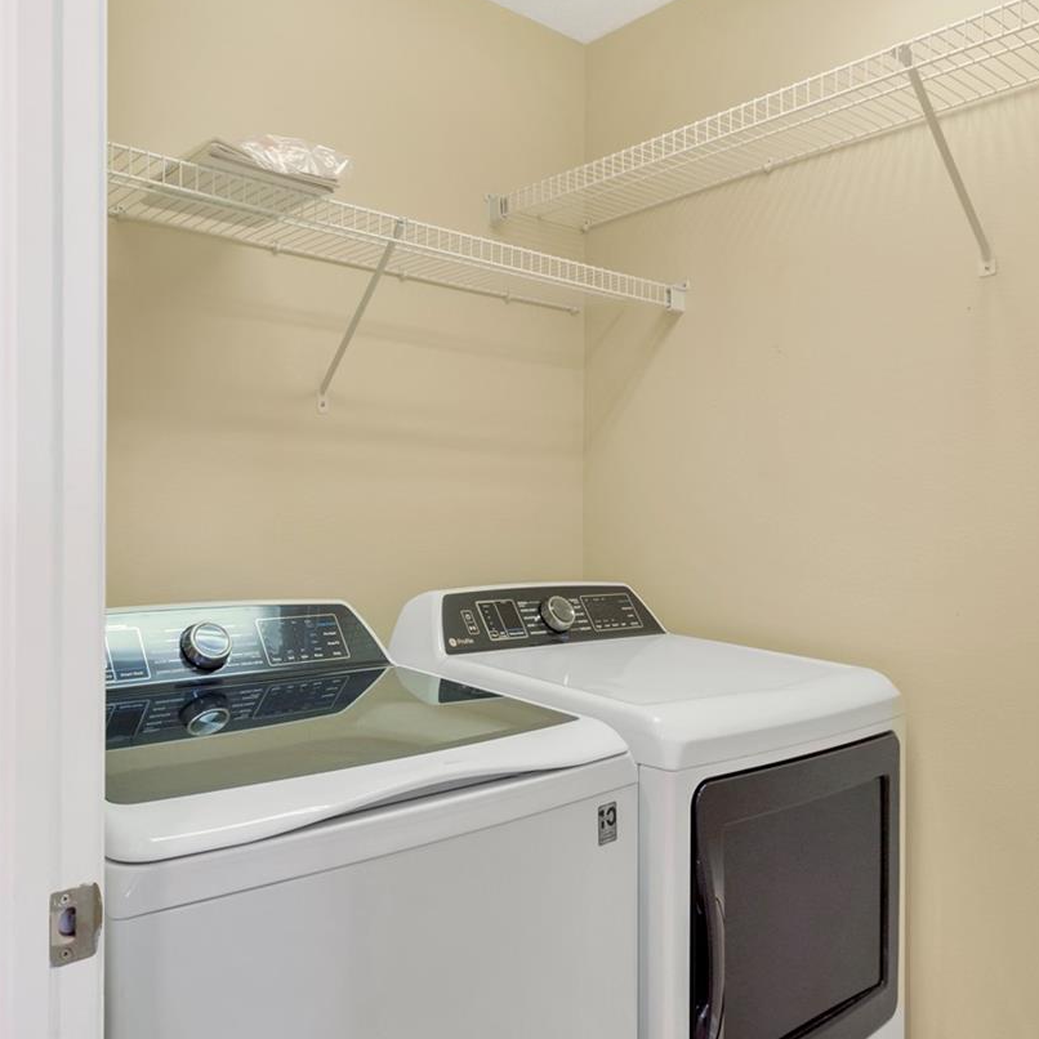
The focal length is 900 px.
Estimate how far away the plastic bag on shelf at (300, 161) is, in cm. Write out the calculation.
Endpoints: (237, 143), (349, 171)
Actual span ~ 18.9 cm
Span in the image = sqrt((349 - 237)**2 + (171 - 143)**2) = 115 px
Distance = focal length * actual span / span in the image = 900 * 18.9 / 115 = 147.9 cm
